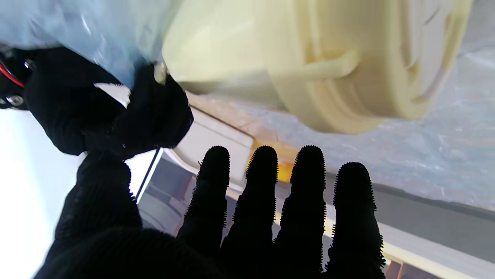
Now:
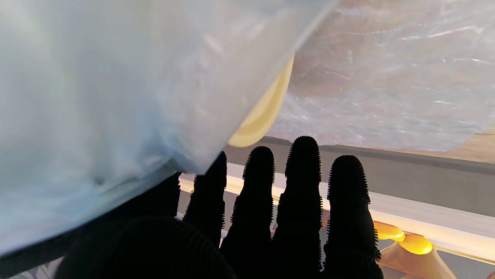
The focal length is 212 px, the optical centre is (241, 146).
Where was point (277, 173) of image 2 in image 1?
[383, 224]
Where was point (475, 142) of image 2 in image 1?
out of view
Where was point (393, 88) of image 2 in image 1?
out of view
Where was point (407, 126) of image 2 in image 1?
out of view
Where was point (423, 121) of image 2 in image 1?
out of view
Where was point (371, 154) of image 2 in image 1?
out of view
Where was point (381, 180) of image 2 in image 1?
out of view
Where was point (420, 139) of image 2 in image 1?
out of view
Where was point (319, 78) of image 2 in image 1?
[479, 131]
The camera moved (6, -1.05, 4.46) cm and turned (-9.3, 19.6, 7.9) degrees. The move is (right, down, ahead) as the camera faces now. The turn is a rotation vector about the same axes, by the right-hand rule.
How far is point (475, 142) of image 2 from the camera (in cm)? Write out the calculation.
Match in image 1: out of view, so can't triangulate
Depth by eye ≈ 25.5 cm
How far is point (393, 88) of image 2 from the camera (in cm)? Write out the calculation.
Match in image 1: out of view, so can't triangulate
Depth by eye ≈ 17.1 cm
